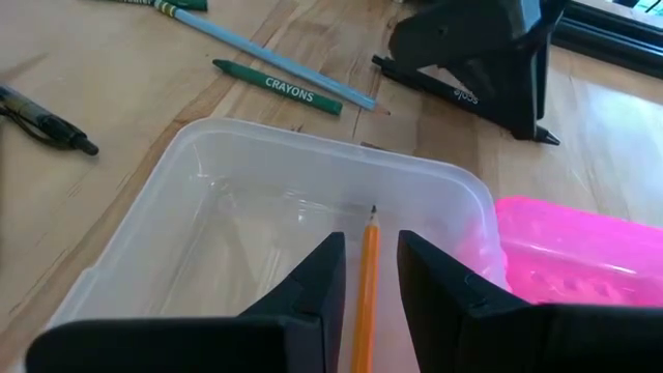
1. Approaching the orange pencil at (x=365, y=280) to sweep it over to the dark pen at (x=47, y=122): come at it from the left or right, in camera terms?
right
2. Seen from the camera, does reaching the green crayon at (x=277, y=85) from its right put the hand between the dark pen at (x=47, y=122) and the green crayon at (x=277, y=85)?
no
3. To move the supply box at (x=207, y=155) toward the frame edge it is already nearest, should the wrist yaw left or right?
right
4. If I crop the image to keep only what lies right of the gripper, will the green crayon at (x=277, y=85) still be in the crop?
no
